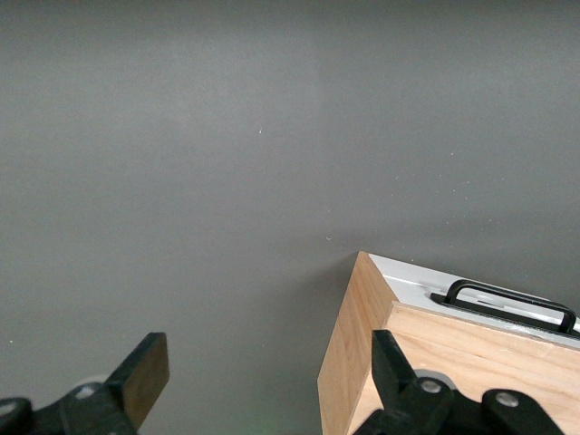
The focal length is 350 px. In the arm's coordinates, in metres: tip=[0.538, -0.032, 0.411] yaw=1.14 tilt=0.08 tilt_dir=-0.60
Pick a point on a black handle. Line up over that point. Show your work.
Black handle: pixel (507, 304)
Spot straight below the gripper: (290, 215)
Gap right in the picture ≈ 0.282 m
Gap up in the picture ≈ -0.098 m
Picture right, in the arm's axes = (cos(yaw), sin(yaw)) = (cos(1.14), sin(1.14)) = (0.418, 0.909)
Picture up, in the arm's axes = (-sin(yaw), cos(yaw)) = (-0.909, 0.418)
Move = gap right · picture right + gap up · picture up = 0.282 · (0.418, 0.909) + (-0.098) · (-0.909, 0.418) = (0.207, 0.215) m
Target = tip + move = (0.538, -0.032) + (0.207, 0.215) = (0.745, 0.183) m
Distance to move = √(0.207² + 0.215²) = 0.298 m
Lined up to begin with (within 0.02 m)? 0.298 ≥ 0.02, so no
